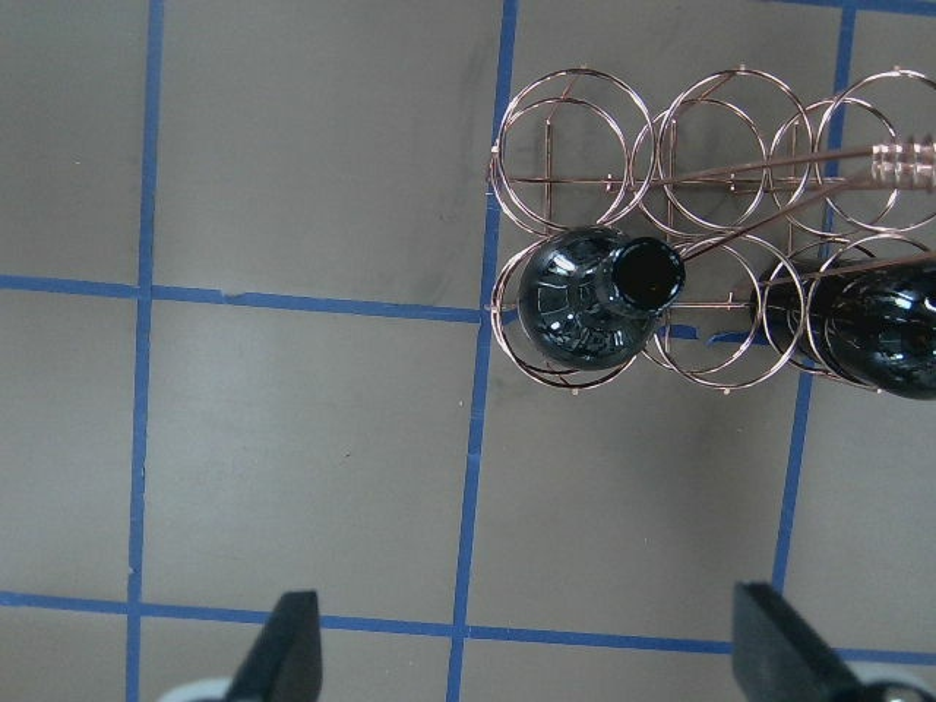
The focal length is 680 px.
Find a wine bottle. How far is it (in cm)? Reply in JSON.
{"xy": [600, 285], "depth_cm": 24.8}
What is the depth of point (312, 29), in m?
0.47
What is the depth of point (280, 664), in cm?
11.6
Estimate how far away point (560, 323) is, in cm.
31.8
